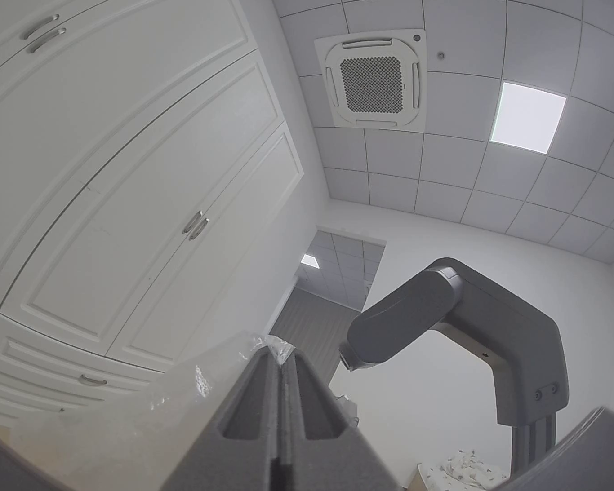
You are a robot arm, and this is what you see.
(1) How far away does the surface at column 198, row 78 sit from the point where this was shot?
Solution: Looks like 642 mm.
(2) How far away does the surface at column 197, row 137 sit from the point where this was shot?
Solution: Looks like 726 mm.
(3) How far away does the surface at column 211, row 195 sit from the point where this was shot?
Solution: Looks like 867 mm.
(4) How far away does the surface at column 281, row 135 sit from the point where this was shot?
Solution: Looks like 1141 mm.
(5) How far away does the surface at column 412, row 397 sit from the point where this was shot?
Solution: Looks like 1850 mm.
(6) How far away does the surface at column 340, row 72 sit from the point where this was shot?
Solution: Looks like 1717 mm.
